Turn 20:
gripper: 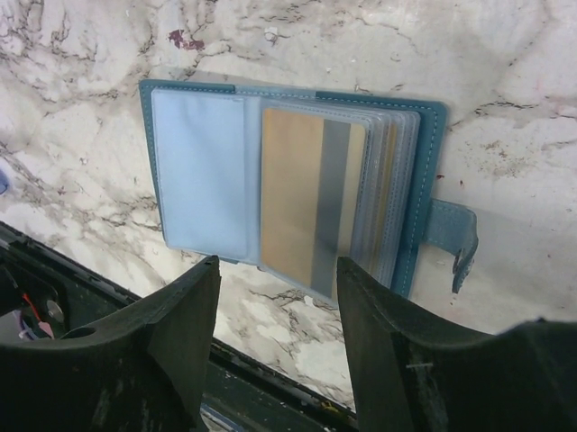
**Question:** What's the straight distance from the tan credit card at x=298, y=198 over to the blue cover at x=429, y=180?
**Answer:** 5.8 cm

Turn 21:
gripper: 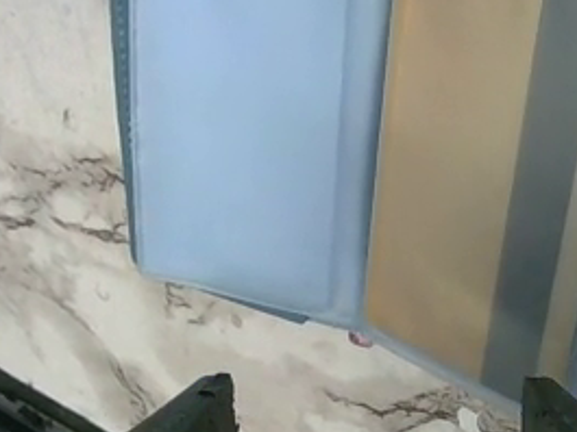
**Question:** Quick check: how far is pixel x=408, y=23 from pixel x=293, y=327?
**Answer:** 10.0 cm

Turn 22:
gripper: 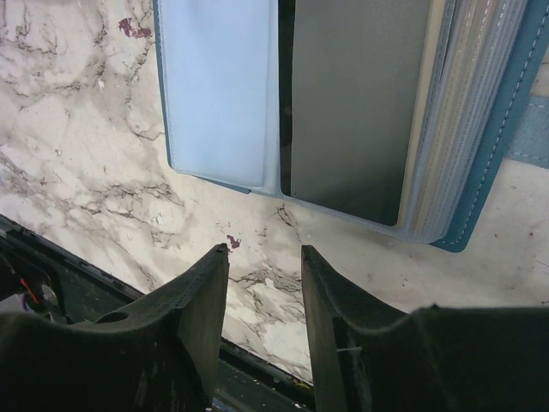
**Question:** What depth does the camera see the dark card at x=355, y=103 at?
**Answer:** 11.6 cm

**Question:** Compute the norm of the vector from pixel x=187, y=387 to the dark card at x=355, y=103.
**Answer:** 10.0 cm

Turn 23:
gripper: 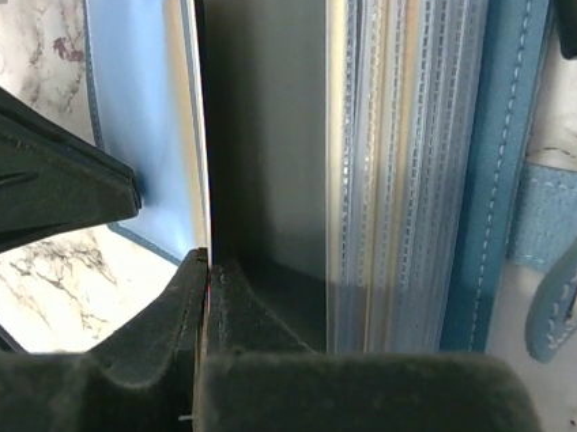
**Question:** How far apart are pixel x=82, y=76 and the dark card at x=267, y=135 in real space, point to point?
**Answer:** 12.7 cm

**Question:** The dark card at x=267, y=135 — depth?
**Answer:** 12.1 cm

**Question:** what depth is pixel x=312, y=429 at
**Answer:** 3.1 cm

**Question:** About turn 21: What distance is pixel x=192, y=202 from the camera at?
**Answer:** 21.4 cm

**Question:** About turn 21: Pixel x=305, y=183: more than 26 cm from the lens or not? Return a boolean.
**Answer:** False

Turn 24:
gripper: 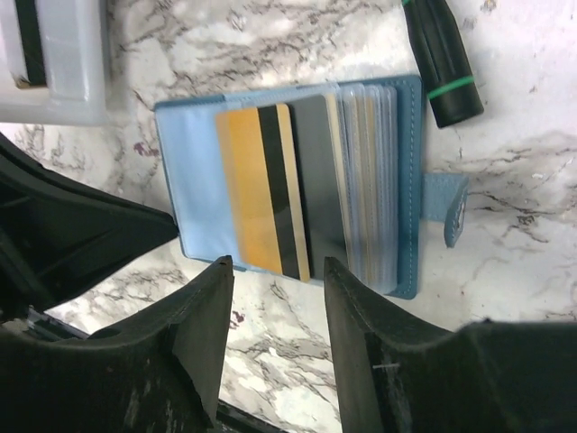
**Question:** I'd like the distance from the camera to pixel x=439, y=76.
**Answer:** 12.5 cm

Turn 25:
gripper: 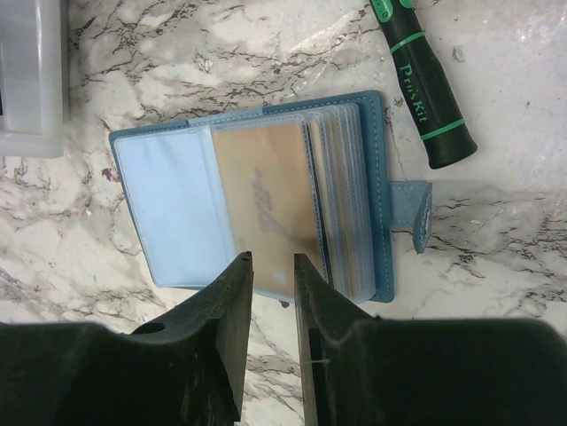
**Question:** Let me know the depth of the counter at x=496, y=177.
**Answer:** 14.0 cm

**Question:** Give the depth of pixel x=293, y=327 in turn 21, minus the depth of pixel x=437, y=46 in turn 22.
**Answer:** 14.4 cm

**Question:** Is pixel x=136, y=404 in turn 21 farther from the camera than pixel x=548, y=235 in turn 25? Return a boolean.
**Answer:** True

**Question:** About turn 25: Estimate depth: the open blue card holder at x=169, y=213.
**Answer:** 20.2 cm

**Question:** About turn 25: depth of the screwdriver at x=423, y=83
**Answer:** 12.6 cm

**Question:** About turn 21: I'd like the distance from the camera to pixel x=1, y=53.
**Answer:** 28.2 cm

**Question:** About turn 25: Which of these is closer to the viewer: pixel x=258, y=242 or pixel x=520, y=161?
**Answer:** Pixel x=520, y=161

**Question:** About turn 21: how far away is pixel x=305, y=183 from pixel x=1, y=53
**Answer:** 13.1 cm

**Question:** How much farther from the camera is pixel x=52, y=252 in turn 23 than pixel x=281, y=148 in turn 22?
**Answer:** 13.5 cm

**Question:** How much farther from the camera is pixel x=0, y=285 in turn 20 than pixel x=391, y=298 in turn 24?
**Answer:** 21.5 cm

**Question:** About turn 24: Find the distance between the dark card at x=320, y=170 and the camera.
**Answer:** 15.3 cm

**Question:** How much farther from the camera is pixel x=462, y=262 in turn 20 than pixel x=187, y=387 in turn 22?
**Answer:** 7.5 cm

